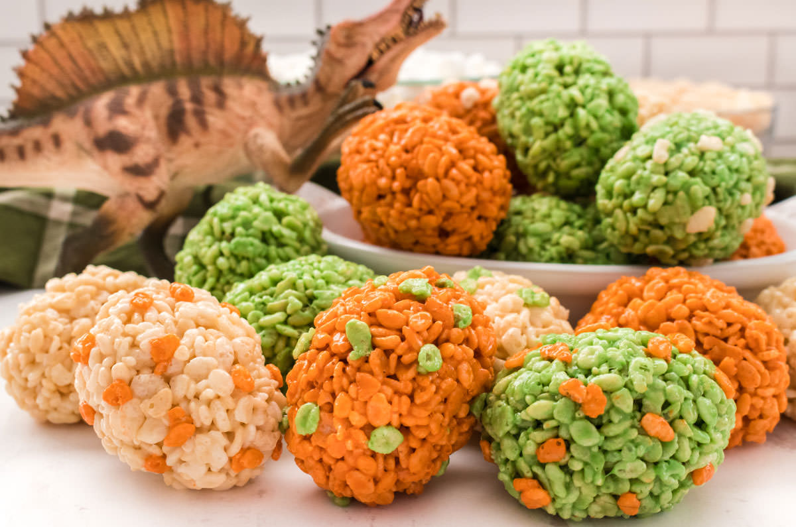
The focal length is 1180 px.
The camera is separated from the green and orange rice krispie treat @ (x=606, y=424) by 0.294 m.
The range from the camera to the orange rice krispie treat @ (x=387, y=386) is 0.298 m.
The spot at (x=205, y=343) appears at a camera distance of 0.312 m.
